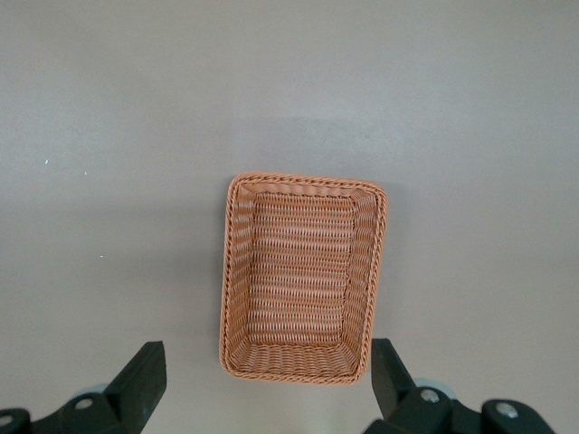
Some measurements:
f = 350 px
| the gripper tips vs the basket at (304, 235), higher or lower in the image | lower |
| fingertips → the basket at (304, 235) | 17.2 inches |
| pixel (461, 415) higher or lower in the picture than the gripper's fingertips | lower |
